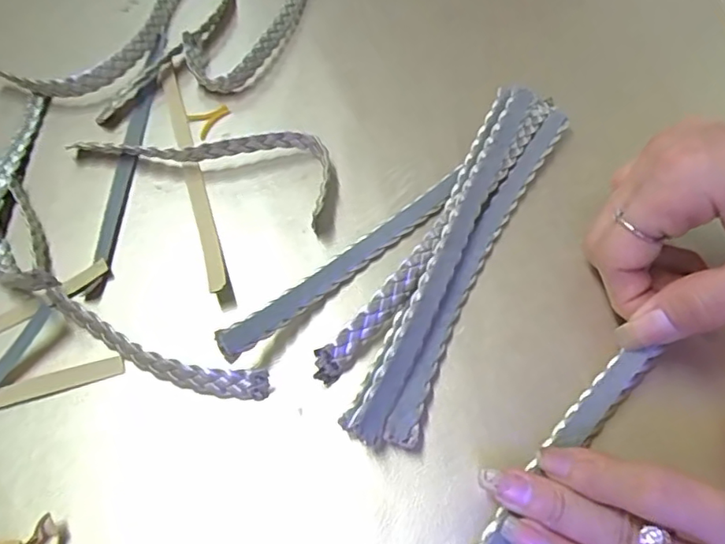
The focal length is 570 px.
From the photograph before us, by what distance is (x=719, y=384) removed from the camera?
226mm

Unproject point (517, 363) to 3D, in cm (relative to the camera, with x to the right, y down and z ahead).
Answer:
(6.4, 3.7, 23.5)

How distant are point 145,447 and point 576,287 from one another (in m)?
0.194

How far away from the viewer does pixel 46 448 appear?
8.96 inches

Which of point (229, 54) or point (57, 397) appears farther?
point (229, 54)

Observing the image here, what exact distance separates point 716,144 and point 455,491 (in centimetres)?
15.5

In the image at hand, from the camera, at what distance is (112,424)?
232 mm

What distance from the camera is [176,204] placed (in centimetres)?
29.3

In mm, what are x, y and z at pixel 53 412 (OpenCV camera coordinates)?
(-127, 58, 234)

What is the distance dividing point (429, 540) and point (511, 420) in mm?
55

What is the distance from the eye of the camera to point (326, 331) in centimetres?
25.7

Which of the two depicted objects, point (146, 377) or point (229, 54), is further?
point (229, 54)

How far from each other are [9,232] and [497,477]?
25.6 cm

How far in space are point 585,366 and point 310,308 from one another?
0.117 meters

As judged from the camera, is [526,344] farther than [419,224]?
No

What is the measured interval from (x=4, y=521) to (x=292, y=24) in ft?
0.988

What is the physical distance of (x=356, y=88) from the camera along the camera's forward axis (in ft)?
1.084

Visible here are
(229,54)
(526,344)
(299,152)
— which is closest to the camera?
(526,344)

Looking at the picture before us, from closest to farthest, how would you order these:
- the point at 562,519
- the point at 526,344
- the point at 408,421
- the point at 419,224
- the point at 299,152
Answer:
the point at 562,519, the point at 408,421, the point at 526,344, the point at 419,224, the point at 299,152

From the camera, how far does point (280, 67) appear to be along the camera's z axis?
0.342 meters

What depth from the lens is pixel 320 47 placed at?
35.7cm

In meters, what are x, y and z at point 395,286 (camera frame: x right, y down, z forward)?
(0.014, 0.006, 0.242)

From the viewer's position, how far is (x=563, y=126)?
11.54 inches
